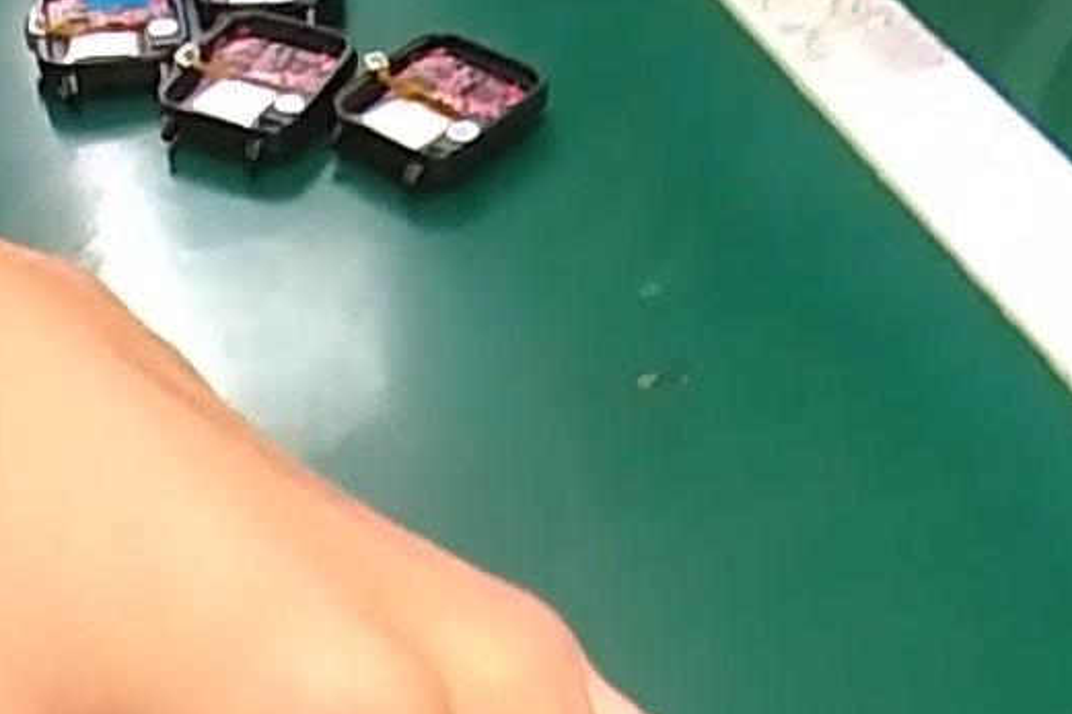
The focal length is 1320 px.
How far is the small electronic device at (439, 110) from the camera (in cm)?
29.8
